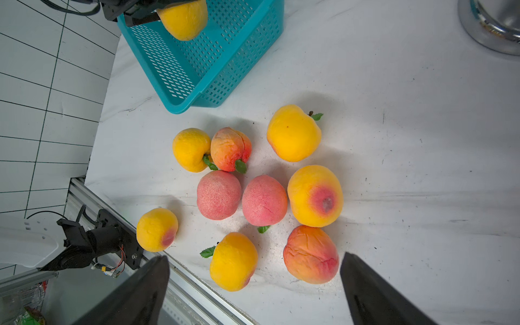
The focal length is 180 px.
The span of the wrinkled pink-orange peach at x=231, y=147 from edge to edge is 2.7 in.
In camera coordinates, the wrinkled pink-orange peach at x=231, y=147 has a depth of 11.5 in.
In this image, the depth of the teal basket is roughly 16.0 in.
